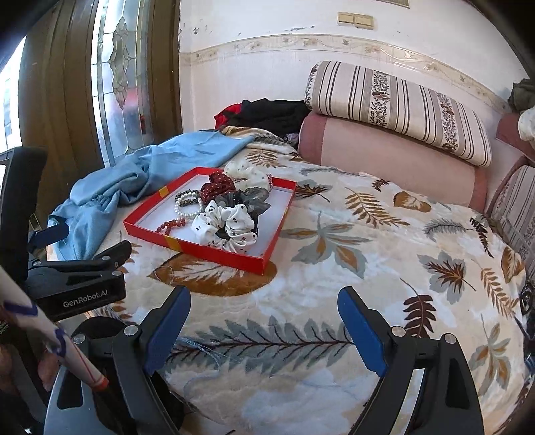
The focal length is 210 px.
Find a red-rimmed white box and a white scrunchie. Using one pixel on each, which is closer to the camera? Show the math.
Red-rimmed white box: pixel (147, 215), depth ≈ 36.2 cm
White scrunchie: pixel (236, 222), depth ≈ 26.7 cm
Comparison: 26.7 < 36.2
Closer to the camera: white scrunchie
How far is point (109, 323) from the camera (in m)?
0.190
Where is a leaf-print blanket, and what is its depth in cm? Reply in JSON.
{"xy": [264, 357], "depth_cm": 18.3}
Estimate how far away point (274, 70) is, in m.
0.809
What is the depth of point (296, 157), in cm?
70.8
